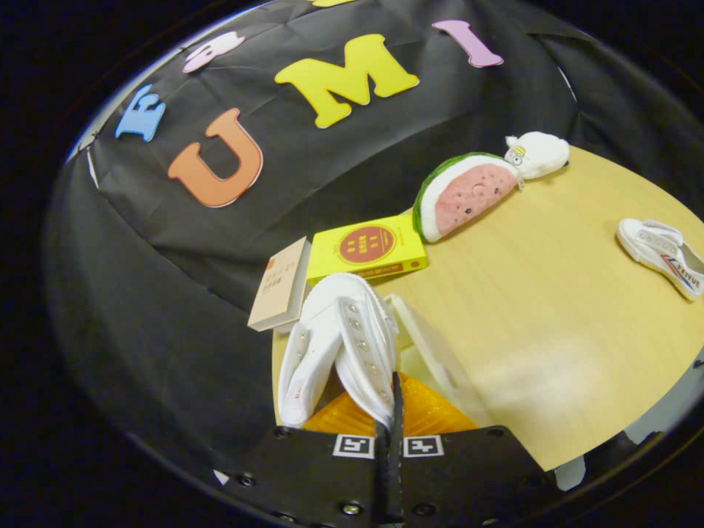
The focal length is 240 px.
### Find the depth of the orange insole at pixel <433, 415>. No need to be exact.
roughly 8cm

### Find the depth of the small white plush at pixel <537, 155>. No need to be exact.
roughly 37cm

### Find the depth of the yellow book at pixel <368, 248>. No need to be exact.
roughly 51cm

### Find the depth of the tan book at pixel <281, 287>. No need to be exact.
roughly 54cm

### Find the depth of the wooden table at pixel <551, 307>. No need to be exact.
roughly 27cm

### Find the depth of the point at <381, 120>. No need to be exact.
roughly 56cm

